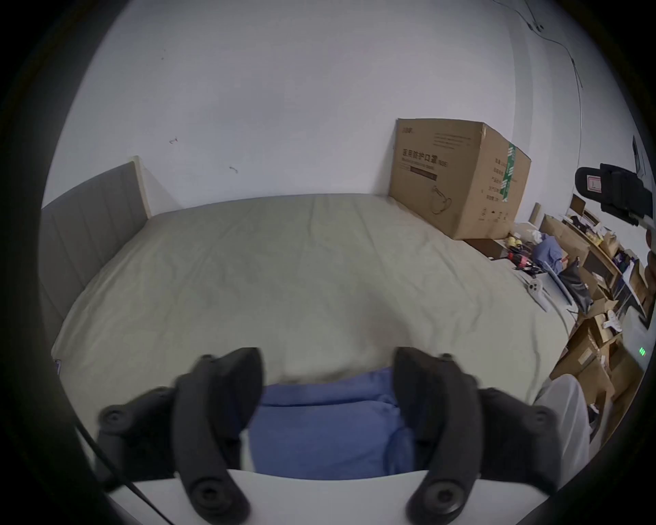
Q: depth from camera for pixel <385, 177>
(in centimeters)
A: 113.2 centimeters
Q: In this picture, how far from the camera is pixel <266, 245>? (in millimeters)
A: 569 millimeters
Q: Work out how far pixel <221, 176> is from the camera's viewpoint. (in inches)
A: 34.7 inches
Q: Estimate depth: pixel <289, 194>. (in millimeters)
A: 1057 millimeters
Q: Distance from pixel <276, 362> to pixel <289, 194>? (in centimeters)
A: 96.5 centimeters
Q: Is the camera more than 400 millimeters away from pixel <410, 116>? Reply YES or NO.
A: YES
